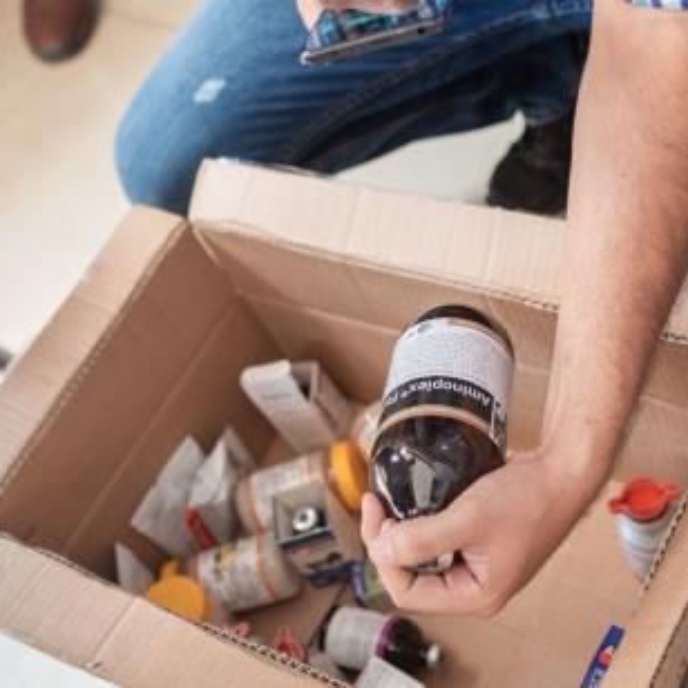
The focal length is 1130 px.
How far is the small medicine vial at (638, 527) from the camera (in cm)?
80.6
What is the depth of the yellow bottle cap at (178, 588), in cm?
90.2
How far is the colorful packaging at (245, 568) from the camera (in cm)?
94.3
